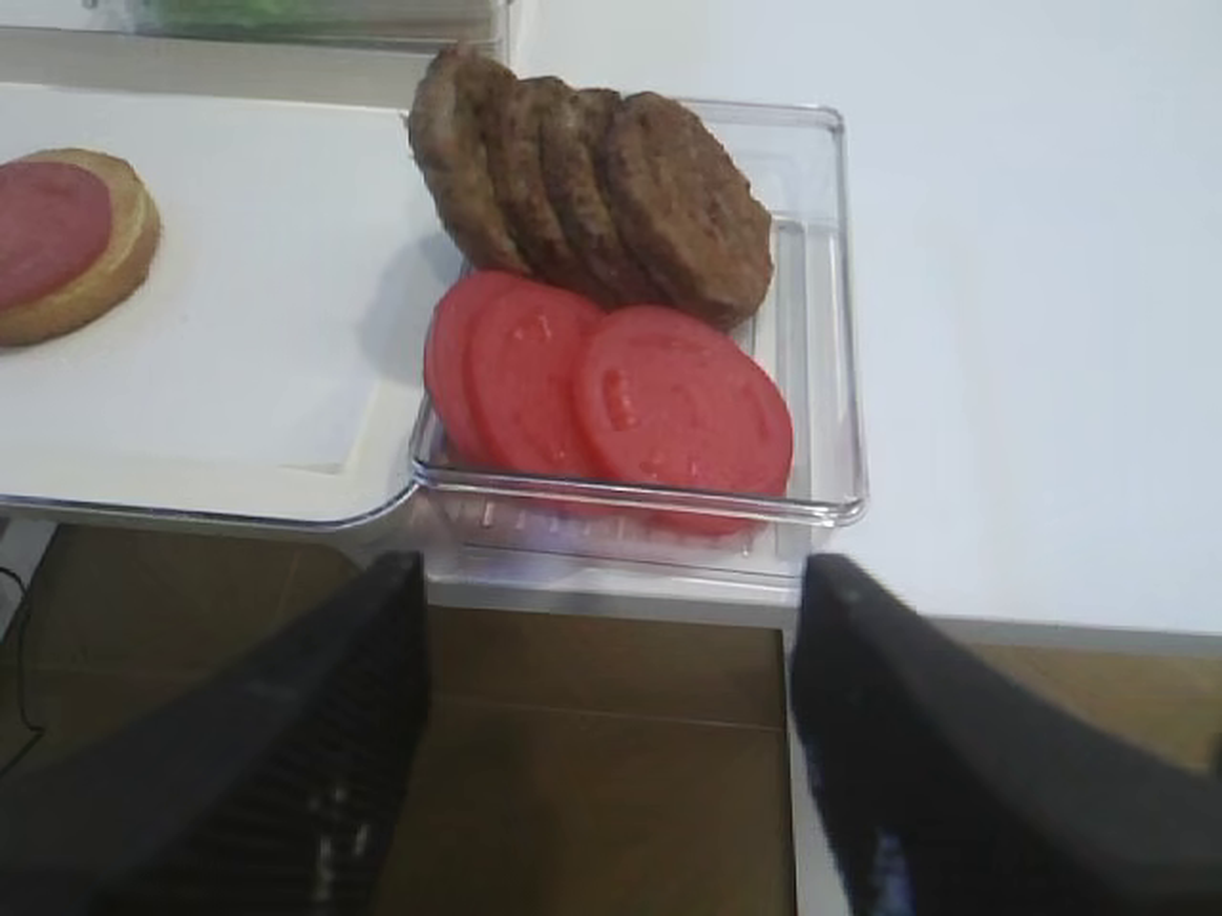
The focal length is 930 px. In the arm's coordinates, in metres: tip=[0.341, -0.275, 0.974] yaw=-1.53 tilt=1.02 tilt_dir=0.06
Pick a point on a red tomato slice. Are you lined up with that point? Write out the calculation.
Red tomato slice: pixel (527, 334)
Where the gripper would land, going straight down: (626, 875)
Offset right in the image ≈ -0.029 m
Offset up in the image ≈ 0.147 m
Image right, in the arm's axes = (cos(yaw), sin(yaw)) = (cos(-1.53), sin(-1.53)) = (0.041, -0.999)
Image up, in the arm's axes = (-sin(yaw), cos(yaw)) = (0.999, 0.041)
Move = offset right × image right + offset up × image up = -0.029 × (0.041, -0.999) + 0.147 × (0.999, 0.041) = (0.146, 0.035) m
Goal = tip + move = (0.341, -0.275) + (0.146, 0.035) = (0.487, -0.240) m
Length of the move = √(0.146² + 0.035²) = 0.150 m
Lined up (within 0.02 m)? 0.150 ≥ 0.02, so no
